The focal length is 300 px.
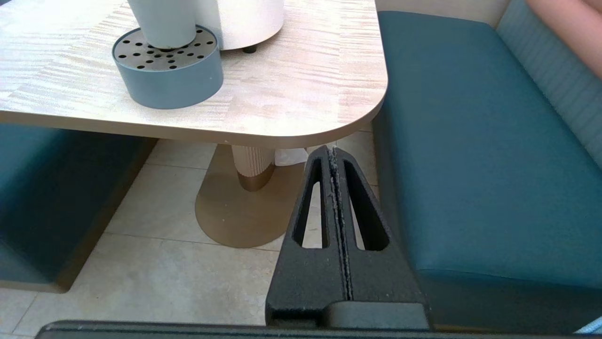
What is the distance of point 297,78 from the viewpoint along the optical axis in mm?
390

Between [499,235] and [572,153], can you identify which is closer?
[499,235]

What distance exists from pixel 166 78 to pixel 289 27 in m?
0.247

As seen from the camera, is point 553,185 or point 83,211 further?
point 83,211

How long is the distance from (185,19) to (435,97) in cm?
73.8

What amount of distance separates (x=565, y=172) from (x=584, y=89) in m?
0.300

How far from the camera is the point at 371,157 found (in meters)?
1.325

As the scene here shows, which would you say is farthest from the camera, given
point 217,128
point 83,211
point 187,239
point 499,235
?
point 187,239

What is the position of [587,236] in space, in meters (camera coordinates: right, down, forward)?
(0.568, 0.131, 0.593)

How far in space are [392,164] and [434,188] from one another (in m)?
0.144

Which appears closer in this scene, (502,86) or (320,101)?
(320,101)

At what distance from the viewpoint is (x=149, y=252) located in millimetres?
1016

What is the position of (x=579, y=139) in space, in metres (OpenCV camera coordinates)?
(0.757, -0.084, 0.813)

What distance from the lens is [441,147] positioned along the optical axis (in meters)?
0.740

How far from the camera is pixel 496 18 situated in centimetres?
131.3

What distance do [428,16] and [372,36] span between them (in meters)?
0.988

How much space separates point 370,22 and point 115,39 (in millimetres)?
391

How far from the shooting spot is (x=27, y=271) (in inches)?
31.32

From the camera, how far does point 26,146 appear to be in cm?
72.1

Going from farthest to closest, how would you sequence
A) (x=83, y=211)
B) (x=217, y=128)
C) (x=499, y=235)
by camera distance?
(x=83, y=211) > (x=499, y=235) > (x=217, y=128)

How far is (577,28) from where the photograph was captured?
83.7cm

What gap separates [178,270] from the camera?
3.205 feet

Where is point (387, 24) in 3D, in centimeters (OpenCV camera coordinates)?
(33.8, -57.1, 118.3)
